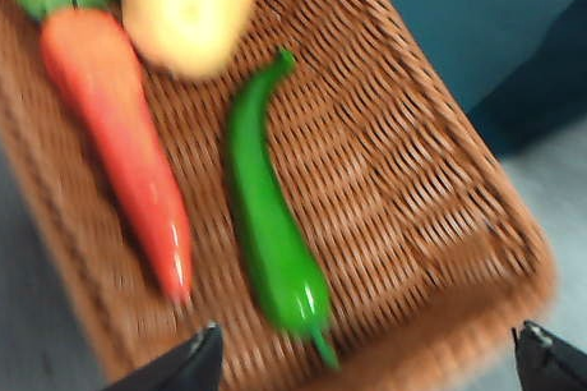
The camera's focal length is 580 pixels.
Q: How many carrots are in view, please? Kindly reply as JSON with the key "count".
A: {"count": 1}
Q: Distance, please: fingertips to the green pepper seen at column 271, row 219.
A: Looks like 14.9 cm.
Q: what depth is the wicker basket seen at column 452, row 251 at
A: The camera is 30.5 cm from the wicker basket seen at column 452, row 251.
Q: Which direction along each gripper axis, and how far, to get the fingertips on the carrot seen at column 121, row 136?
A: You'd move 11.3 cm to the left, 1.7 cm up and 14.6 cm forward.
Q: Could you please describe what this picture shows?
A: A brown woven basket holds a shiny green pepper, an orange-red carrot and a pale yellow object, with dark gripper tips at the bottom edge.
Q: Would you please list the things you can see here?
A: Basket, carrot, green pepper, yellow object, gripper tips
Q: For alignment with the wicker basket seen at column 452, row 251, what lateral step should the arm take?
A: About 4.2 cm to the right, I think.
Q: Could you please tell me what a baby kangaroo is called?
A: A joey
